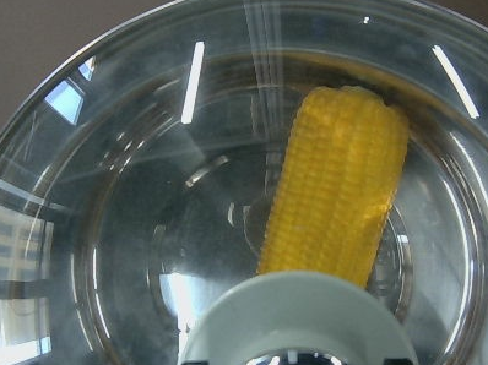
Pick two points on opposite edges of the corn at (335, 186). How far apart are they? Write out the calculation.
Real size ≈ 4.8 cm
Edge pixels: (282, 173), (392, 201)
Apparent size = √((392 - 282)² + (201 - 173)²) = 114 px
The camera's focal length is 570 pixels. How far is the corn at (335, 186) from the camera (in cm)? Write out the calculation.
Depth = focal length × real size / apparent size = 570 × 4.8 / 114 = 24.0 cm
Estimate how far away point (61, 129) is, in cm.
20.1
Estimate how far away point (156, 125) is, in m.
0.24
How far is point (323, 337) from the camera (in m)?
0.14
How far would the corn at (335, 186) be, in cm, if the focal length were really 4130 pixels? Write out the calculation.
Depth = focal length × real size / apparent size = 4130 × 4.8 / 114 = 173.9 cm
